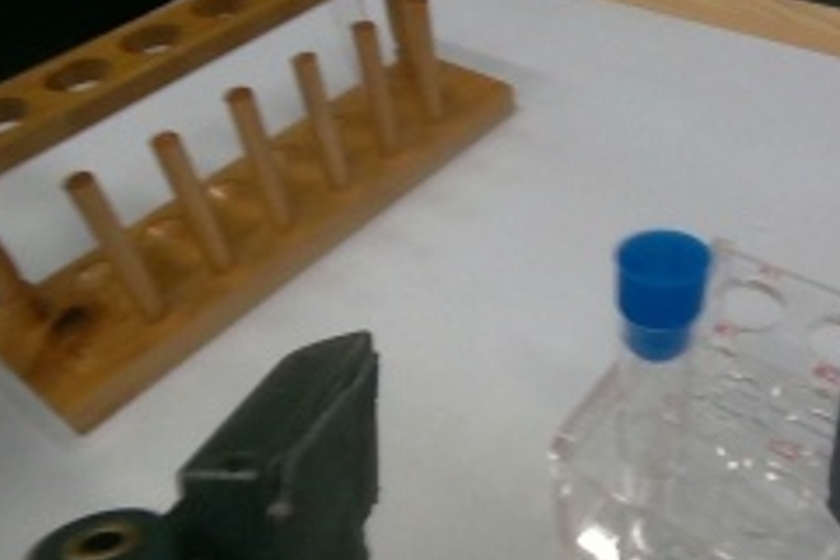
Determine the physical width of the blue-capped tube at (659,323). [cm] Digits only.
1.3
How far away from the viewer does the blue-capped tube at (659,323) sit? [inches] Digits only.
5.1
